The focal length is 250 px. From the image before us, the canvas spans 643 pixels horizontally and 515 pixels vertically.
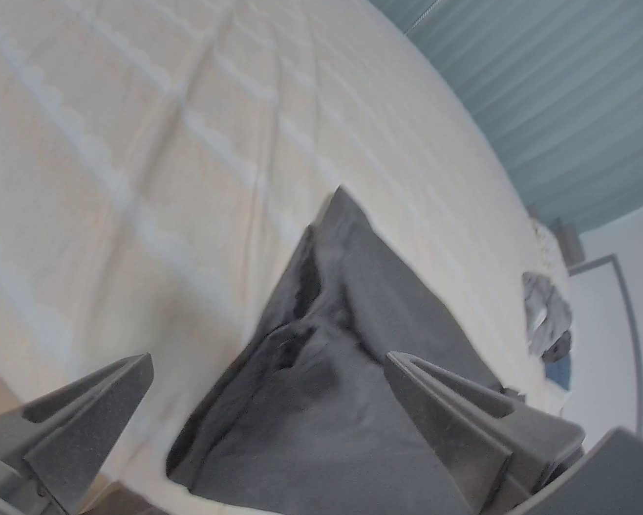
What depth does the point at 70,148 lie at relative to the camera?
8.9cm

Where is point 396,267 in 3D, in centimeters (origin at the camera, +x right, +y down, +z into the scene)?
(6.8, 1.0, 23.2)

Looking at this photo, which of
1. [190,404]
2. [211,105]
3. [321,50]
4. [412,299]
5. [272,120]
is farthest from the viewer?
[321,50]

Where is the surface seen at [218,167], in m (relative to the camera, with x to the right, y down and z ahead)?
(-0.067, -0.060, 0.152)

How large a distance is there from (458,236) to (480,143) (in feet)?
2.46

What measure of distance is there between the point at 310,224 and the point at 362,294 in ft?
0.21

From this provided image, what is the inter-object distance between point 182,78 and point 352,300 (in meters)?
0.21

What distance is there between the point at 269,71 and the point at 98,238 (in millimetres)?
222

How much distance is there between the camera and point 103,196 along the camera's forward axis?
0.10m

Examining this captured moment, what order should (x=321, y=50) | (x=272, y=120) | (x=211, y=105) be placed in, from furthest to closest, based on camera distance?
(x=321, y=50), (x=272, y=120), (x=211, y=105)

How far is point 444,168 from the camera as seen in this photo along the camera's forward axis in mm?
434

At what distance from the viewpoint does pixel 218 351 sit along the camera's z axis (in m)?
0.13

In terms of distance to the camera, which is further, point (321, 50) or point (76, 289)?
point (321, 50)

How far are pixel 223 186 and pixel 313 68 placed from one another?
0.736ft

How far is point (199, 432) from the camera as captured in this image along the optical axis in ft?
0.34

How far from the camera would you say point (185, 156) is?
5.45 inches

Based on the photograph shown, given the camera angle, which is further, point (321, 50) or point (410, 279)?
point (321, 50)

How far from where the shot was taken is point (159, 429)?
3.78 inches

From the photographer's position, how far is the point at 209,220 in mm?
140

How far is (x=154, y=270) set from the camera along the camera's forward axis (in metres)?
0.11

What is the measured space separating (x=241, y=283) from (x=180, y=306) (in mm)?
38

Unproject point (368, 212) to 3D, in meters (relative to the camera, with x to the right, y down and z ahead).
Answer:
(0.045, -0.042, 0.242)

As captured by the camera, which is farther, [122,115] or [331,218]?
[331,218]
